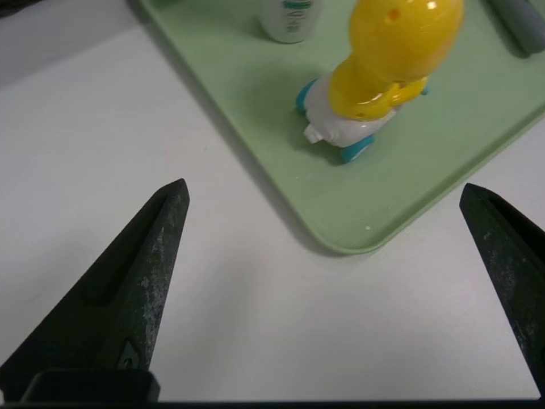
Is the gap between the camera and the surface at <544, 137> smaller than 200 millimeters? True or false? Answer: false
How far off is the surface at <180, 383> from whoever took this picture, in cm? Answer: around 20.8 centimeters
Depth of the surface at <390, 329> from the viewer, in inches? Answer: around 8.9 inches
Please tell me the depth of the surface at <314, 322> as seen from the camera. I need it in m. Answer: around 0.223 meters
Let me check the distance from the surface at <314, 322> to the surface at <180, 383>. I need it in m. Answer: around 0.084 meters
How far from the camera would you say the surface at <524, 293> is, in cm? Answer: around 8.5 centimeters
